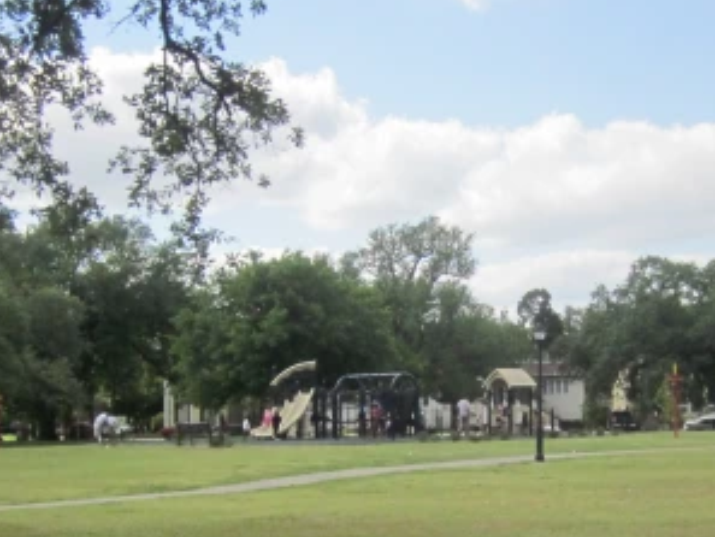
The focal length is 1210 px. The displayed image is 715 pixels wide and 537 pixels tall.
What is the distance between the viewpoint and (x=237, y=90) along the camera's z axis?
462 inches

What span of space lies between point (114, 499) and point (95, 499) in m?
0.45

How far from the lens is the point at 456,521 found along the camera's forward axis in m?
18.9

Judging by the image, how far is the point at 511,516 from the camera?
64.7 feet

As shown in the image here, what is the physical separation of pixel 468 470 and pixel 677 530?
16581 mm

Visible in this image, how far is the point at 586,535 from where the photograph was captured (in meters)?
16.6

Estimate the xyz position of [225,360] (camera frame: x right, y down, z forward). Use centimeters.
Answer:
(-791, 563, 7413)

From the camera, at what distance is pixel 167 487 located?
96.9 feet

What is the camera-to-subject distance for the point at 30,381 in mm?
71167

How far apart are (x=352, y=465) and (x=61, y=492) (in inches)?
395

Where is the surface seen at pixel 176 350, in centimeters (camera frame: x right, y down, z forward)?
(-1123, 527, 7740)

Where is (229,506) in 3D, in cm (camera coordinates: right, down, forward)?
(-240, 453, 2290)

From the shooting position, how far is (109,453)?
2067 inches

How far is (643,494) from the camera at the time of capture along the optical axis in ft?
78.4

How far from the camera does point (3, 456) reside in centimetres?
5285
